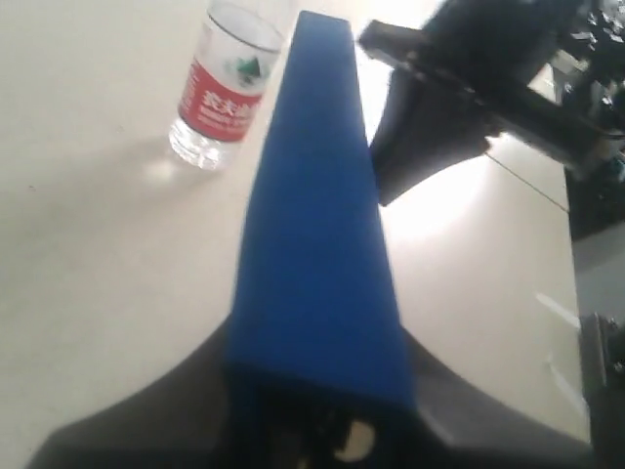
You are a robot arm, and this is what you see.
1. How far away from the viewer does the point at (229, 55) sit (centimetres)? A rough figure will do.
Around 37 centimetres
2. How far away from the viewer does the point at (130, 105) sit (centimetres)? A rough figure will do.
Around 46 centimetres
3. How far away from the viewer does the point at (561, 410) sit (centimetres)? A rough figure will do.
Around 43 centimetres
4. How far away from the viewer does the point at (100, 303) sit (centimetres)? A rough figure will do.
Around 30 centimetres
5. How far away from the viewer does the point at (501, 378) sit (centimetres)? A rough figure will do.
Around 43 centimetres
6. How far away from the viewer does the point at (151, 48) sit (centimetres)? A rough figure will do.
Around 56 centimetres
